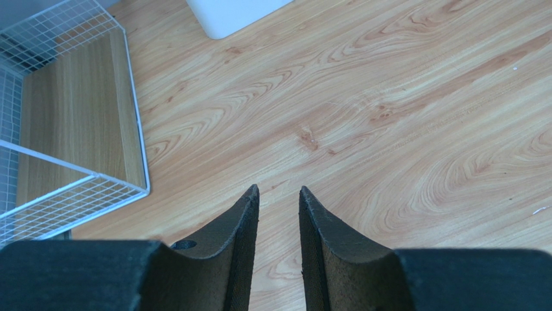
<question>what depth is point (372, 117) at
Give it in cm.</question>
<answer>31.8</answer>
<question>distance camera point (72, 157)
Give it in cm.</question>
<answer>38.2</answer>
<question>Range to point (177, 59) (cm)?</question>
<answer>42.0</answer>
